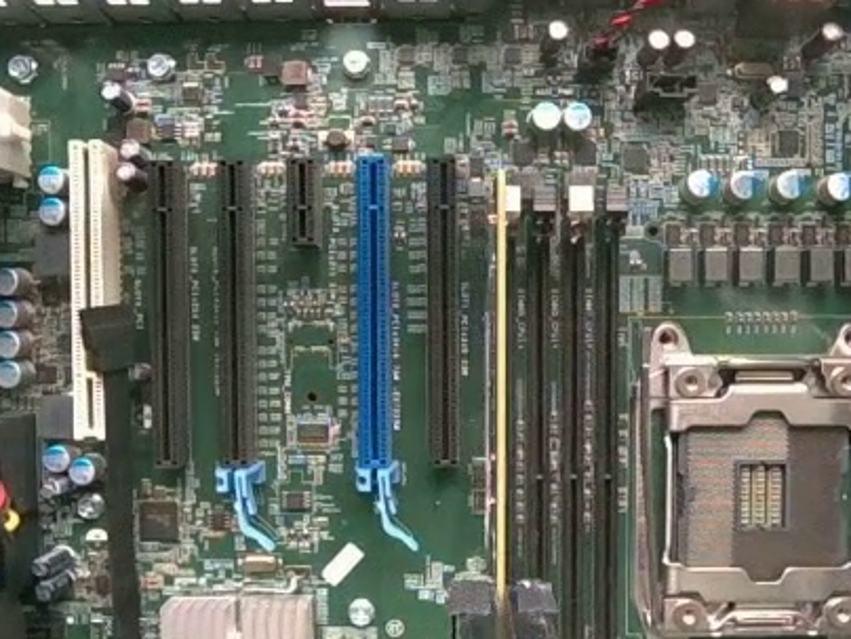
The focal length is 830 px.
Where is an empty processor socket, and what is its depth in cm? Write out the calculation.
Location: (767, 483)
Edges: (760, 357), (760, 635)
Size in the image = 635 - 357 = 278 px
True size ≈ 8.3 cm
Distance from the camera = focal length · true size / size in the image = 830 · 8.3 / 278 = 24.8 cm
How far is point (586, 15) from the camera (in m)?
0.24
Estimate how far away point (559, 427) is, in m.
0.25
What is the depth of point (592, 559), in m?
0.25
